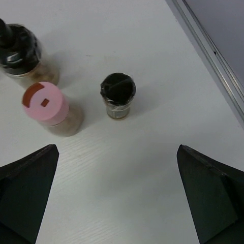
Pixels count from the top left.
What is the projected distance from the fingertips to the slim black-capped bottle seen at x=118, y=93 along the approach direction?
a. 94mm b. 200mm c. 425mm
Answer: a
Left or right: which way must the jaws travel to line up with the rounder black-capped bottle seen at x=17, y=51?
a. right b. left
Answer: b
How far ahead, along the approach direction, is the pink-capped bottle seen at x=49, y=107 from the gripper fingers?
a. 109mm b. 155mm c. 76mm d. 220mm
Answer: c
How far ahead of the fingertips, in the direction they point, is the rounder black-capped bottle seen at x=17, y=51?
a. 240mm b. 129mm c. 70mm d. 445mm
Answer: b
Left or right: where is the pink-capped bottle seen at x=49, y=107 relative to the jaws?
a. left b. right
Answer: a
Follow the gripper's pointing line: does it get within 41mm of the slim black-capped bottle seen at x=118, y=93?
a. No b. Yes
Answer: b
